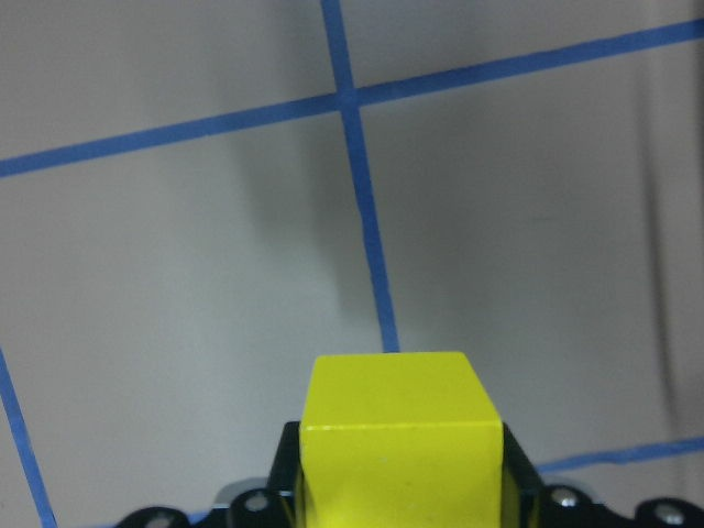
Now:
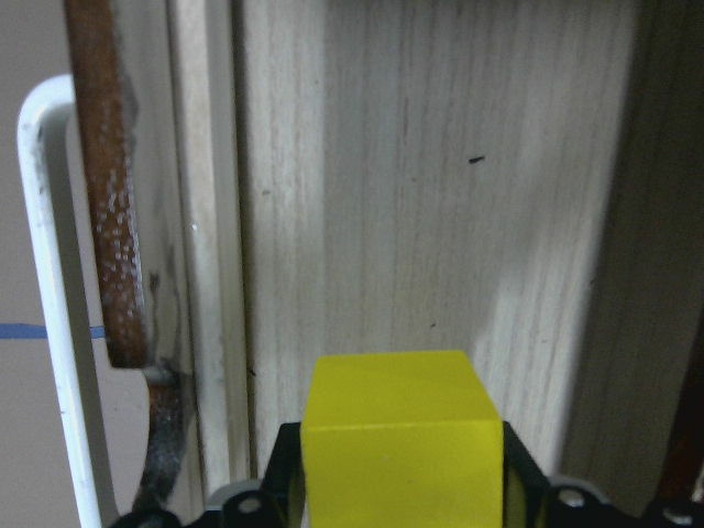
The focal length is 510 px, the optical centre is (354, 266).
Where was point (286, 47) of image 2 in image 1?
out of view
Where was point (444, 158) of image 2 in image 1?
out of view
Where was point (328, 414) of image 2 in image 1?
moved
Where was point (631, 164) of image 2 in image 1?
out of view
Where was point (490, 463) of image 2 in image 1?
moved
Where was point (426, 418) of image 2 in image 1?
moved
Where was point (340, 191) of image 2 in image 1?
out of view
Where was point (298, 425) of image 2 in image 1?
on the gripper
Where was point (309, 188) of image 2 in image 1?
out of view
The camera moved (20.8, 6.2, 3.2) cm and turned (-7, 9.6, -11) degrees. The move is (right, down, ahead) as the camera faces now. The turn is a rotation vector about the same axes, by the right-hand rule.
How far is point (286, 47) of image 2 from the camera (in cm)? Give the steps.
Match in image 1: out of view, so can't triangulate
Estimated depth ≈ 16.1 cm
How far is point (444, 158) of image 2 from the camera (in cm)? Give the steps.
Match in image 1: out of view, so can't triangulate
Estimated depth ≈ 17.5 cm
